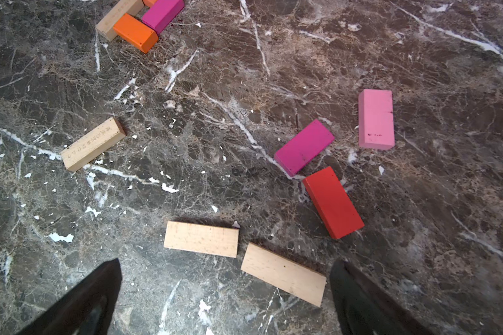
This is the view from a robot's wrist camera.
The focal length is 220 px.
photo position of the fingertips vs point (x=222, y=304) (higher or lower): Higher
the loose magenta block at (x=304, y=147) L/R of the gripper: Right
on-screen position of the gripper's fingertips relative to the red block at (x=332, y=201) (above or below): Below
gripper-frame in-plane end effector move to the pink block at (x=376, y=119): Right by 6.4 inches, up by 0.4 inches
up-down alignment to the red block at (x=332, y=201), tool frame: Down by 2.0 inches
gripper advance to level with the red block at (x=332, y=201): 4.2 inches
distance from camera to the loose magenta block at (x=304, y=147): 9.1 inches
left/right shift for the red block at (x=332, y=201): Right by 4.2 inches
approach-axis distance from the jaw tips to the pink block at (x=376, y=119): 6.2 inches
